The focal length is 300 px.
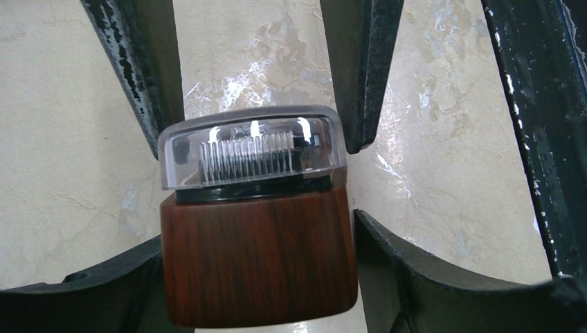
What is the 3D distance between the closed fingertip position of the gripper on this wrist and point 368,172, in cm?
13.1

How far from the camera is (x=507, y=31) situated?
0.879ft

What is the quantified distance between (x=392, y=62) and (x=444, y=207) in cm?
13.7

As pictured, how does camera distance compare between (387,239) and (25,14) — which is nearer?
(387,239)

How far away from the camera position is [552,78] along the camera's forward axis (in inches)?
10.29

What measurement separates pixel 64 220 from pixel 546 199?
415 millimetres

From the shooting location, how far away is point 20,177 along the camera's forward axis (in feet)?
0.854

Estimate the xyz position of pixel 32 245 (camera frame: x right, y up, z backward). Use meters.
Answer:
(-0.229, -0.066, -0.253)

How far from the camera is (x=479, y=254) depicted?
0.248 m

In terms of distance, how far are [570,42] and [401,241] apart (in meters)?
0.296

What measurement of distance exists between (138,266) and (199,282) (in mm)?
27

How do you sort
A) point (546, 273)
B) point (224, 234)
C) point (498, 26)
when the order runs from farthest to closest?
point (498, 26), point (546, 273), point (224, 234)

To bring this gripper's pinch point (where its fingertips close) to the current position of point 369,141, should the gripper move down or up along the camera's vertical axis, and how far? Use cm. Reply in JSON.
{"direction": "up", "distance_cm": 3.2}

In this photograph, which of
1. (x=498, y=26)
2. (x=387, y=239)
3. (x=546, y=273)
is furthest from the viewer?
(x=498, y=26)

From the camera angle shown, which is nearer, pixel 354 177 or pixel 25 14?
pixel 354 177

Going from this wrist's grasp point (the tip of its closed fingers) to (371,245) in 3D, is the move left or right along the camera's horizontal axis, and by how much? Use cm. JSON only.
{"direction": "right", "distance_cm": 3.5}

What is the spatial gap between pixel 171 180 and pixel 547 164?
30.7 cm

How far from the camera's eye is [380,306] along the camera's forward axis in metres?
0.102

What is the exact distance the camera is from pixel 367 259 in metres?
0.118

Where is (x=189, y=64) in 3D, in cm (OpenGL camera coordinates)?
(-10.0, 9.5, -27.1)

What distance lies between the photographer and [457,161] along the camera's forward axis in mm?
258

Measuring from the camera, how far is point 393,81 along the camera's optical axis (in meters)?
0.267

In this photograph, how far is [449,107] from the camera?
26.4 centimetres

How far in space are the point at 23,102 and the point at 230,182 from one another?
31.6cm

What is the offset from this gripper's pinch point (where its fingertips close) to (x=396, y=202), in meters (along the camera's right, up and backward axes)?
(0.093, -0.005, -0.106)

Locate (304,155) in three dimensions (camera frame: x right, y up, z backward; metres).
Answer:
(0.001, 0.003, -0.068)

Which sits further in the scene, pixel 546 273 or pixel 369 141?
pixel 546 273
